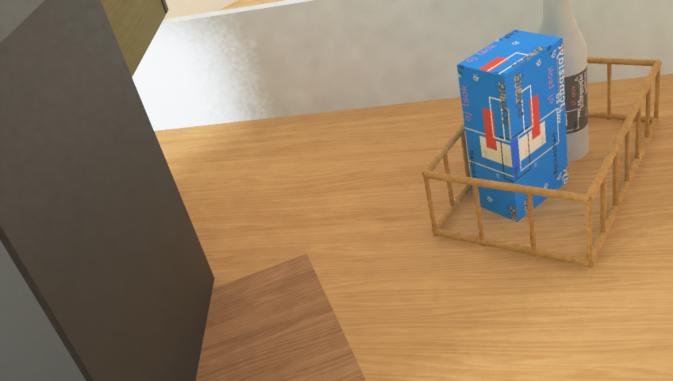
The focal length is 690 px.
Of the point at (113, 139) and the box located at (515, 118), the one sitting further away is the box located at (515, 118).
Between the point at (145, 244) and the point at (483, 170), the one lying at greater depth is the point at (483, 170).
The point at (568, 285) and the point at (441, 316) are 127mm apart.
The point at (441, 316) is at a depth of 678mm.
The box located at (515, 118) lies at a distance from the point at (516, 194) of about 91mm.
